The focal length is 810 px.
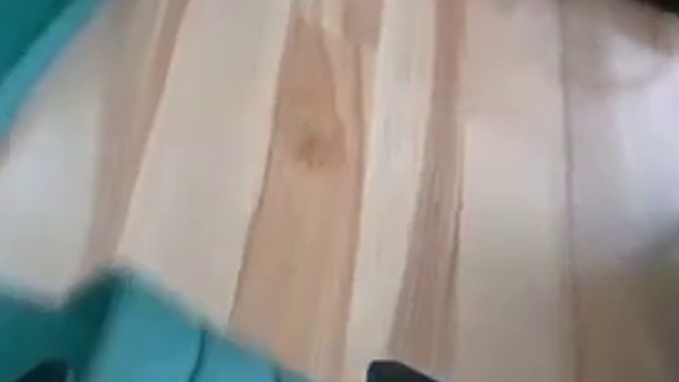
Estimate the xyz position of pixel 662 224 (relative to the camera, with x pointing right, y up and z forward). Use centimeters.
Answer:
(14.2, -1.6, 40.4)

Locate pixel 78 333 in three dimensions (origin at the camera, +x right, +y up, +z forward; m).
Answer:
(-0.066, -0.036, 0.195)

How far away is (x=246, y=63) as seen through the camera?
1.106ft

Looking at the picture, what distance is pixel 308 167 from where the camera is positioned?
0.323 metres

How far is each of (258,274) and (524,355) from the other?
110mm

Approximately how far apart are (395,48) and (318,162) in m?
0.083

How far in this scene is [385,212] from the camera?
1.083ft

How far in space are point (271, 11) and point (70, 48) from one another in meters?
0.096

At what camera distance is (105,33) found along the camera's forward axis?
31.1 cm

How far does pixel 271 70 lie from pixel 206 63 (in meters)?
0.028

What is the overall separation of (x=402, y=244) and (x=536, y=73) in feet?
0.454

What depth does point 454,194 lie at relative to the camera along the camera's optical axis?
0.353 m

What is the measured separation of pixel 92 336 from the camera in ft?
0.614

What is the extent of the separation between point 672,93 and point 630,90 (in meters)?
0.029

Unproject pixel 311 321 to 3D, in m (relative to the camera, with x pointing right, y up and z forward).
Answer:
(-0.011, -0.046, 0.288)

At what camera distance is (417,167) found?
351mm

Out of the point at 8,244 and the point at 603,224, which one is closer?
the point at 8,244

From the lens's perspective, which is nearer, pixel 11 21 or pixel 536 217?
pixel 11 21

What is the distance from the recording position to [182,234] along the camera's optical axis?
0.921 feet

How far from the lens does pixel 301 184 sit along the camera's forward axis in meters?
0.317
